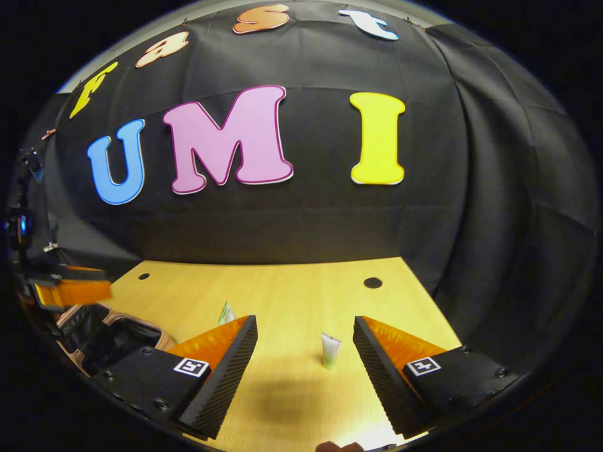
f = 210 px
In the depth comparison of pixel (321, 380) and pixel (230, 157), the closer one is pixel (321, 380).
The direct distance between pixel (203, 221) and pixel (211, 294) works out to 252 mm.
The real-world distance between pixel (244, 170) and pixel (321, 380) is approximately 575 mm.
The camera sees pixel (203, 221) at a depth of 572 mm.
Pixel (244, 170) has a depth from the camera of 503 mm.
